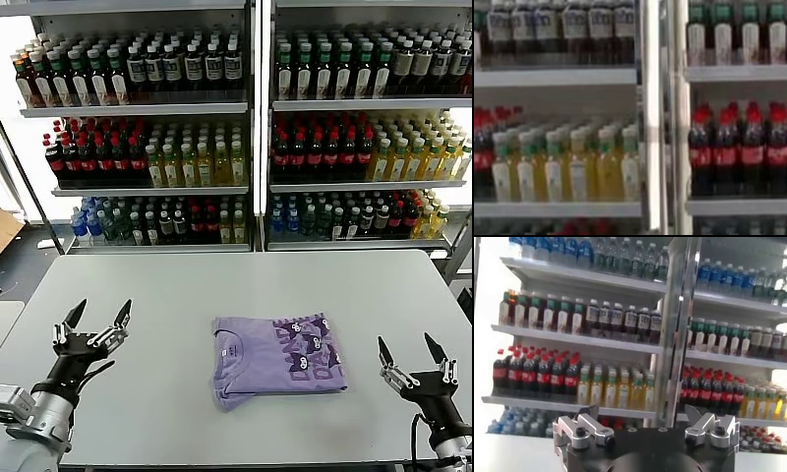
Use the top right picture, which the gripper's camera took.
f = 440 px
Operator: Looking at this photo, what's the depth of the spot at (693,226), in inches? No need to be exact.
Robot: 52 inches.
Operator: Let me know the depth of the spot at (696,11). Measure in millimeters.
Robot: 1195 millimeters.
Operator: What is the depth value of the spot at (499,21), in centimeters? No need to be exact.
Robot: 133 centimeters.
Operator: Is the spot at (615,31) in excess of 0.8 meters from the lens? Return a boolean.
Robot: True
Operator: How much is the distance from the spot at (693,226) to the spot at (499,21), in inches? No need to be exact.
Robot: 31 inches.
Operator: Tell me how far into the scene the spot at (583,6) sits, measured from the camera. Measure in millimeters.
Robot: 1287 millimeters.
